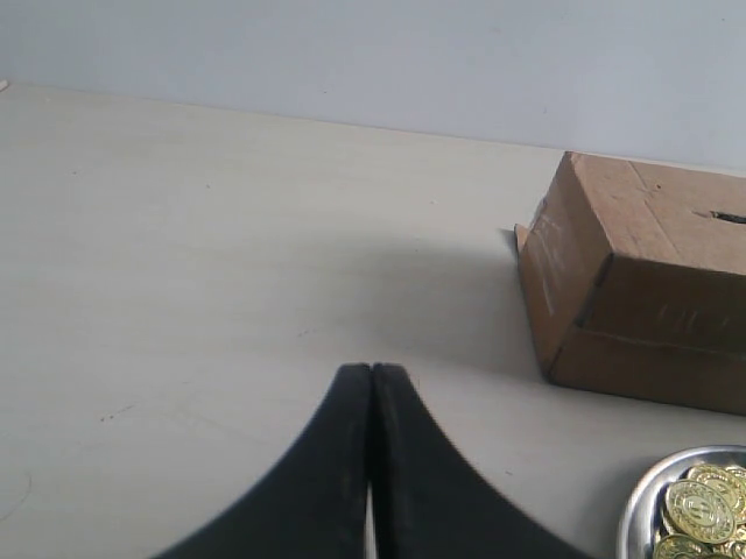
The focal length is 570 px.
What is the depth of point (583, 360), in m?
0.35
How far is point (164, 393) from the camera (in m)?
0.33
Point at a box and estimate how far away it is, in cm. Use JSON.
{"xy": [653, 292], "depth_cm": 31.9}
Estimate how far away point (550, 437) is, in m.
0.34
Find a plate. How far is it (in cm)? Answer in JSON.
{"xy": [640, 504], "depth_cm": 29.3}
